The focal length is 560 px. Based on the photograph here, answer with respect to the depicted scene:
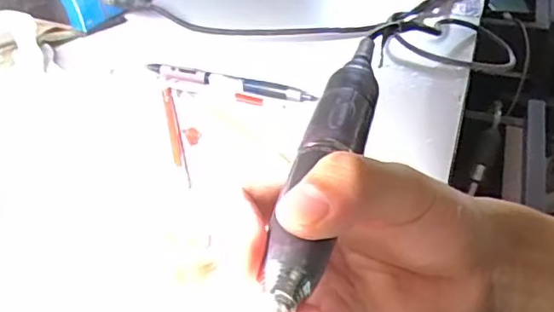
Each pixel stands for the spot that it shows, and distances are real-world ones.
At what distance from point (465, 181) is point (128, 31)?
1.185 ft

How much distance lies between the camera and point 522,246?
0.807ft

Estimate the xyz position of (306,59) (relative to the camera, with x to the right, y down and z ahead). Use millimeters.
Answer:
(27, -89, 514)

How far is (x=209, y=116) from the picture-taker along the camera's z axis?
1.329ft

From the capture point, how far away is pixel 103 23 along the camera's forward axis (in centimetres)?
55.5

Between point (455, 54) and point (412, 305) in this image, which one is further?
point (455, 54)

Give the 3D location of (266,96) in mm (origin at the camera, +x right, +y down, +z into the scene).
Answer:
(-8, -44, 421)

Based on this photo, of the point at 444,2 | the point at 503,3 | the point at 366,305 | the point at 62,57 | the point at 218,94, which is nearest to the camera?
the point at 366,305

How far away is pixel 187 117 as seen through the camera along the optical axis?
1.321 ft

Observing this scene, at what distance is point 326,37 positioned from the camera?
1.656ft

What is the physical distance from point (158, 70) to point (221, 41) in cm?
8.5

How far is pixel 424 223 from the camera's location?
205mm

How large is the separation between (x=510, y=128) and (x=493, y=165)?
0.051 metres

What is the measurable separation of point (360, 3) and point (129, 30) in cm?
45.1

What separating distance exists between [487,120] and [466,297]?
0.400m

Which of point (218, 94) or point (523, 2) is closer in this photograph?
point (218, 94)

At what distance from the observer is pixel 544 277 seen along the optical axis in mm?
248

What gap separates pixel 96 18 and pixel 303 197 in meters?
0.436

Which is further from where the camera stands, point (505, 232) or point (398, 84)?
point (398, 84)

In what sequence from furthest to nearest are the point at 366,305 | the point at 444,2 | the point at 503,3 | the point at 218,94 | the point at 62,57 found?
the point at 503,3
the point at 444,2
the point at 62,57
the point at 218,94
the point at 366,305

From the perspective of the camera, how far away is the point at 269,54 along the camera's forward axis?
52.2cm

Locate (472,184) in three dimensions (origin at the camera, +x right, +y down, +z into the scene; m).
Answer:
(0.189, 0.028, 0.543)

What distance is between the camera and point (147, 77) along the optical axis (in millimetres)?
455
